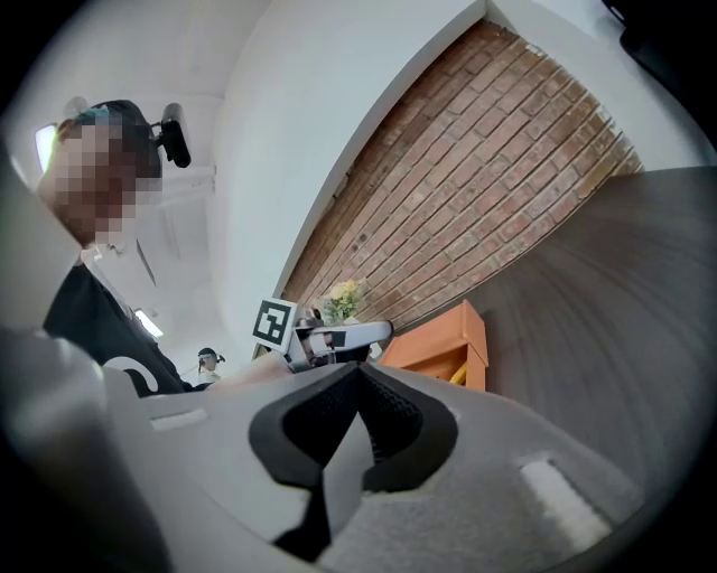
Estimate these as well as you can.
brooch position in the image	no brooch visible
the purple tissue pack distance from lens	not in this picture
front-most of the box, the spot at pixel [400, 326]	the box
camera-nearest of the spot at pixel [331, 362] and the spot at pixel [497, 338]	the spot at pixel [331, 362]
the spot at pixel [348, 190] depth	69.3 centimetres
